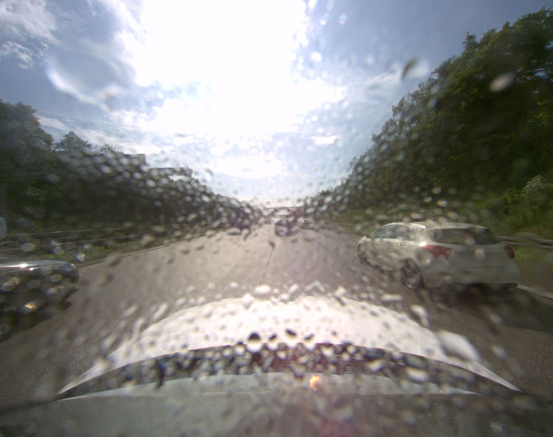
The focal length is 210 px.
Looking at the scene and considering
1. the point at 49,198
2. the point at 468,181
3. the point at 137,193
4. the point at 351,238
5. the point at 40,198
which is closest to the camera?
the point at 351,238

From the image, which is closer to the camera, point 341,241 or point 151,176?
point 341,241

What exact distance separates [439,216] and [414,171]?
25.5ft

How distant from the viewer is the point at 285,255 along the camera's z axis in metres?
8.64

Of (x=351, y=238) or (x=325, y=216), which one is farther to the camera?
(x=325, y=216)

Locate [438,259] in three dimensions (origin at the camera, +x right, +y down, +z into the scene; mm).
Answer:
(2722, 724, 3571)

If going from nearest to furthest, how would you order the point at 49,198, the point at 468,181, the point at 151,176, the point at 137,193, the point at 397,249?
1. the point at 397,249
2. the point at 468,181
3. the point at 151,176
4. the point at 49,198
5. the point at 137,193

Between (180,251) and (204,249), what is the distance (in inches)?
44.1

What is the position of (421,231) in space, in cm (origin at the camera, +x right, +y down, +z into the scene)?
(290, 29, 425)

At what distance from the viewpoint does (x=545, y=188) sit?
10.8m

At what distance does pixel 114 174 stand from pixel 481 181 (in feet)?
107

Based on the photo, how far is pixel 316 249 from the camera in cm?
992

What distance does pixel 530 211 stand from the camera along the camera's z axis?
10705 millimetres

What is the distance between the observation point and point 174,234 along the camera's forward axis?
1511cm

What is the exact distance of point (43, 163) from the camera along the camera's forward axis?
90.8 ft

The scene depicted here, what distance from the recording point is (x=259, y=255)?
8.68 meters

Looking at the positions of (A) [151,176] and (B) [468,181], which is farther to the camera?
(A) [151,176]

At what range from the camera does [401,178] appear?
2559 centimetres

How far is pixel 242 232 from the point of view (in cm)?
2329

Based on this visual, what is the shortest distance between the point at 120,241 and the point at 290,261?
28.1ft

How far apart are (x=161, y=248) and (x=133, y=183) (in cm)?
1479

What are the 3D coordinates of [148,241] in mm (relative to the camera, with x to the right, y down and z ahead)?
(-8276, 1491, 12991)

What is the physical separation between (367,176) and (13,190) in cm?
5161
